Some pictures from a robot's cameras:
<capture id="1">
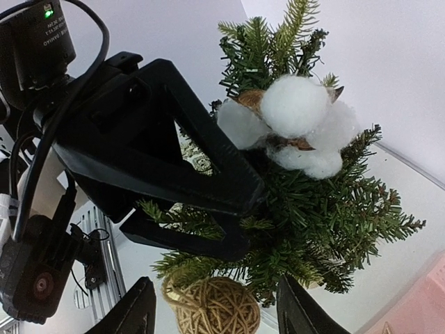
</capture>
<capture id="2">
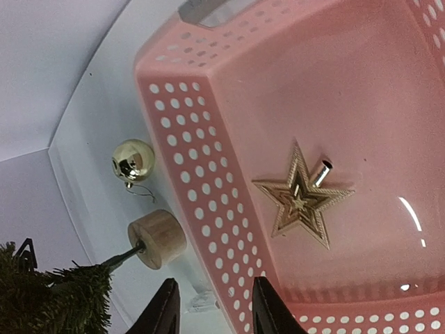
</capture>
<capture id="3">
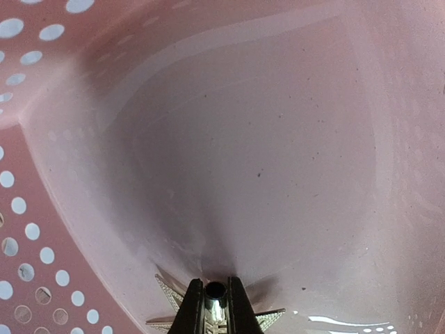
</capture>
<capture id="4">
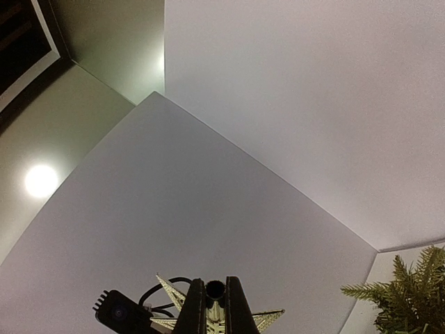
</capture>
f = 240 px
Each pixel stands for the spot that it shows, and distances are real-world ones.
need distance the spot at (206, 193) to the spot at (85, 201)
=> 35.1 cm.
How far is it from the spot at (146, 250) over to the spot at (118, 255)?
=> 8.1 cm.
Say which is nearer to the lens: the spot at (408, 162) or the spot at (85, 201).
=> The spot at (408, 162).
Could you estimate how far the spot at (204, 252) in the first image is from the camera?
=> 12.2 cm.
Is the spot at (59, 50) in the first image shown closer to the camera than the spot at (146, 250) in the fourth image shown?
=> Yes.
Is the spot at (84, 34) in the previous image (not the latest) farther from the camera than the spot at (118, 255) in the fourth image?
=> No.
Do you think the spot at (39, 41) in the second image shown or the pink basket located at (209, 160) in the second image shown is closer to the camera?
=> The pink basket located at (209, 160) in the second image shown.
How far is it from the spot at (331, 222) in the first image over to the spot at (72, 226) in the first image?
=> 61.9 cm.
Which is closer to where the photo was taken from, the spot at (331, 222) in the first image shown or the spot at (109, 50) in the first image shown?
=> The spot at (331, 222) in the first image shown.
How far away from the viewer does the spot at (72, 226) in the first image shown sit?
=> 54.1 cm.
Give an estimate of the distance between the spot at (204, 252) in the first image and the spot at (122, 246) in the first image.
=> 58.7 cm.
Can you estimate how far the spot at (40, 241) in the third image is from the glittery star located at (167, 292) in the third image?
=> 7.2 cm.
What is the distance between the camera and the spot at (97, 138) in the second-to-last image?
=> 8.7 cm.
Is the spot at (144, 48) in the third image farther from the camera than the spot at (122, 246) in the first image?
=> No.
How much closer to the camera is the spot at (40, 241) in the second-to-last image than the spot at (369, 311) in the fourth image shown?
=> 41.1 cm.
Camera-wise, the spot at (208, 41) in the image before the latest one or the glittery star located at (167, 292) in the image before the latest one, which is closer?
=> The spot at (208, 41) in the image before the latest one.
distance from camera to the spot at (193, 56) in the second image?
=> 18.2 cm.
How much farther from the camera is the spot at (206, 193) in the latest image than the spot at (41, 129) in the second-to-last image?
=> 57.6 cm.
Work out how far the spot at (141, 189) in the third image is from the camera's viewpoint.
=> 8.9 cm.
